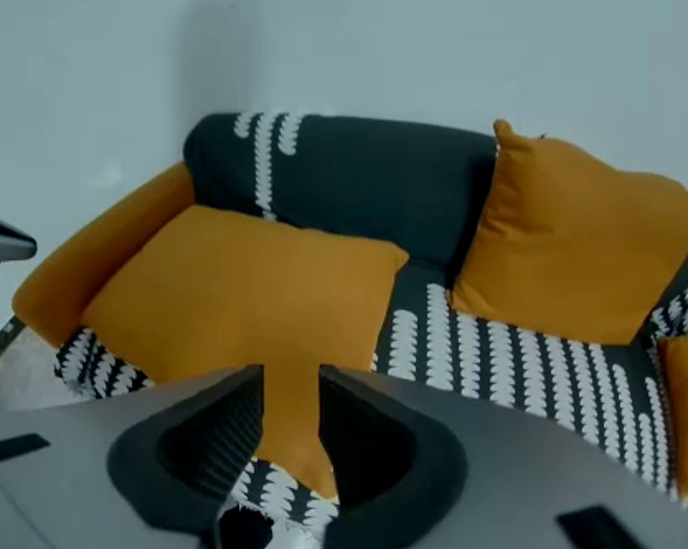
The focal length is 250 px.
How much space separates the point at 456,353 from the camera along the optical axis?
43.0cm

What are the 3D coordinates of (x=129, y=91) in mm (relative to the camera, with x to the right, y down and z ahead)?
(-687, -607, 491)

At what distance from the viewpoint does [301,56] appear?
1.347ft

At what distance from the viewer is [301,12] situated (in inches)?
13.38

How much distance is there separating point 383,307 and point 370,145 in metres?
0.324

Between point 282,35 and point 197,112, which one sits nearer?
point 282,35

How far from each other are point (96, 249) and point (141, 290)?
182mm

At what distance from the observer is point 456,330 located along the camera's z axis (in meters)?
0.464

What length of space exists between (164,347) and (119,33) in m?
0.932

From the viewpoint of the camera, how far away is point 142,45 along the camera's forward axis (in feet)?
1.254

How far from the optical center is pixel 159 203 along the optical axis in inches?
18.82

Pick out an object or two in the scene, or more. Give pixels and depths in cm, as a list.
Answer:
- black backrest [363,172]: 49.7 cm
- large orange cushion [240,299]: 32.7 cm

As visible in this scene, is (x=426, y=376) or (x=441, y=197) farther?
(x=441, y=197)

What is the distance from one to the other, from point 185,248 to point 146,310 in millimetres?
137

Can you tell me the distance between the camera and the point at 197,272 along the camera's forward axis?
1.154ft

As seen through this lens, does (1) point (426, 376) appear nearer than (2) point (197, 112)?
Yes

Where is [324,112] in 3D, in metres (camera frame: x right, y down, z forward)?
(-0.031, -0.360, 0.490)

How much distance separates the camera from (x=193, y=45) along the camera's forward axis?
396 millimetres
